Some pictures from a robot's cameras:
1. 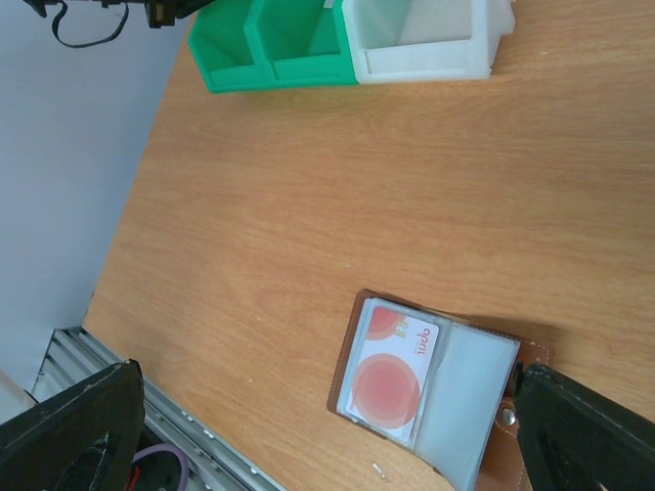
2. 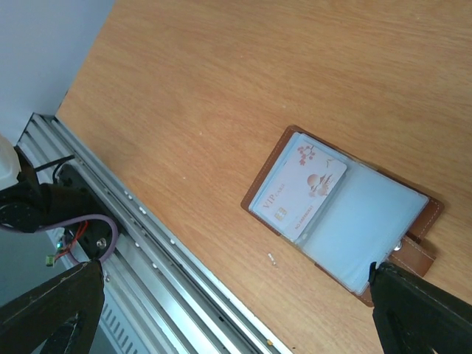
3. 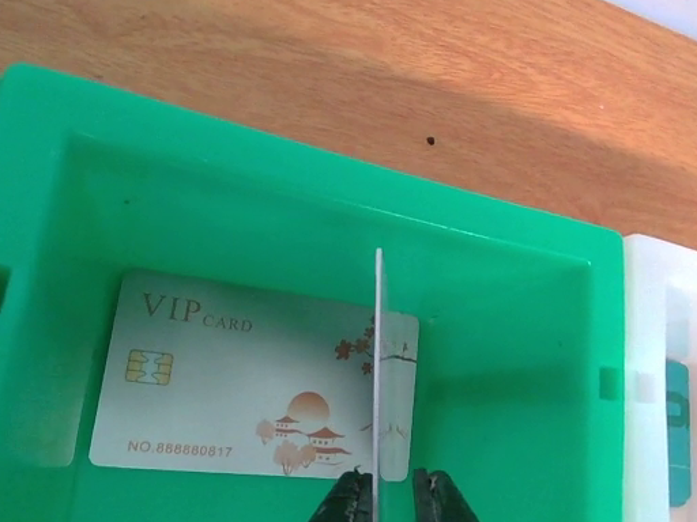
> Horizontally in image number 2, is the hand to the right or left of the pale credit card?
left
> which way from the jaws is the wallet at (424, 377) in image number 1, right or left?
right
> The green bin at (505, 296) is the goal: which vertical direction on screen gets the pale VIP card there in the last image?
up
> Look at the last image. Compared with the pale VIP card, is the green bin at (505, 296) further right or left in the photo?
right
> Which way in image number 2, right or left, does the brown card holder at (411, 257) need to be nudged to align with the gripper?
left
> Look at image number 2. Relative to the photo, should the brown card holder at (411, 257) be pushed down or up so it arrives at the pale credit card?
up
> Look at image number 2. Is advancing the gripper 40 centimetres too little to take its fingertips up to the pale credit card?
no
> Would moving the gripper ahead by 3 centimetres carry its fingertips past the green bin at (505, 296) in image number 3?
no
